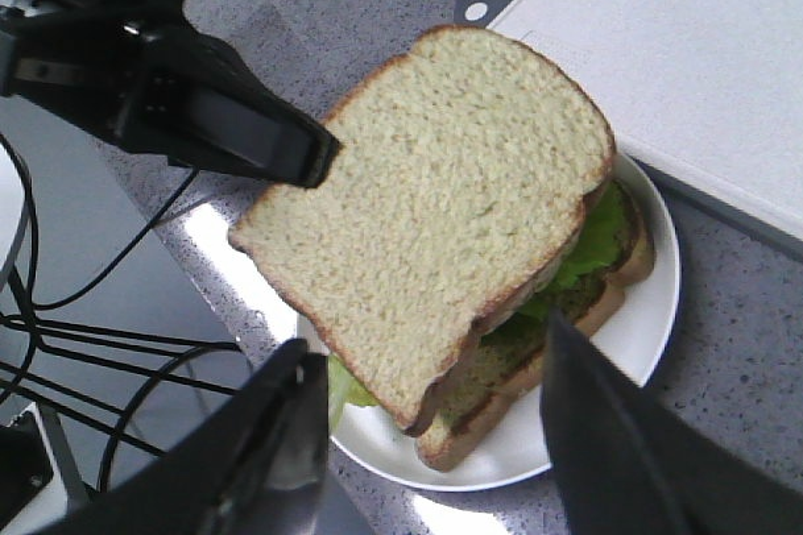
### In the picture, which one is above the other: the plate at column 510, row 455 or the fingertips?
The fingertips appear above the plate at column 510, row 455 in the picture.

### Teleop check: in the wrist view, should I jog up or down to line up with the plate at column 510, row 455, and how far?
Offset is 11.0 centimetres down.

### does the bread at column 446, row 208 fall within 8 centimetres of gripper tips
no

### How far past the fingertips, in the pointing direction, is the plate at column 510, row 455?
I'd say 10.6 centimetres.

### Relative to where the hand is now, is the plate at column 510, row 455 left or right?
Right.

